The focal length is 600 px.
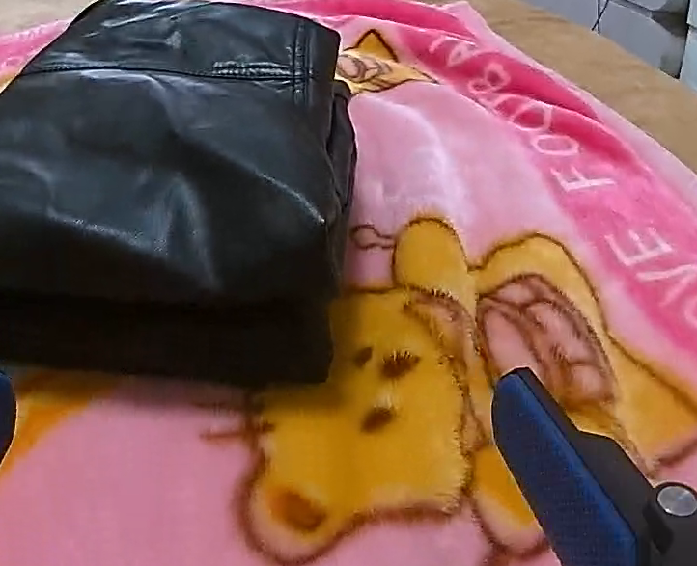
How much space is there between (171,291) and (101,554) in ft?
0.331

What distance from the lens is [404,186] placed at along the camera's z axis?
36.4 cm

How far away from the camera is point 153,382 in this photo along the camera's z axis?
243mm

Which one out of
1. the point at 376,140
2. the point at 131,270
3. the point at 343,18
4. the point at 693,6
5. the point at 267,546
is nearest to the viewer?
the point at 267,546

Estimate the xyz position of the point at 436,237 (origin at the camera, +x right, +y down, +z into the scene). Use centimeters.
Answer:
(4.7, -2.3, 31.0)

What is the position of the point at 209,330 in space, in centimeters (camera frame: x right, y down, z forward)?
(-5.5, 2.0, 23.4)

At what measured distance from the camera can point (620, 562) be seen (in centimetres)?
6.9

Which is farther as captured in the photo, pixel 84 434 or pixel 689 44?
pixel 689 44

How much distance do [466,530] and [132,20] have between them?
359mm

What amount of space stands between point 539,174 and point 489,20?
18.74 inches

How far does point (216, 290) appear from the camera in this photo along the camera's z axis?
214 millimetres

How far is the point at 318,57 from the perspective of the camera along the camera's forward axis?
13.37 inches

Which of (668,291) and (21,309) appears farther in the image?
(668,291)

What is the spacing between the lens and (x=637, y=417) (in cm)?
22.6

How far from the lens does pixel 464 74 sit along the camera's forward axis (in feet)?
1.724

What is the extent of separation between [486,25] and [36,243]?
24.72 inches

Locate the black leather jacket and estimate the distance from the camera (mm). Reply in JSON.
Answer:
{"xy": [144, 175], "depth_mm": 230}

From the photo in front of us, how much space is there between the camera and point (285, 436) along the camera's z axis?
8.75 inches
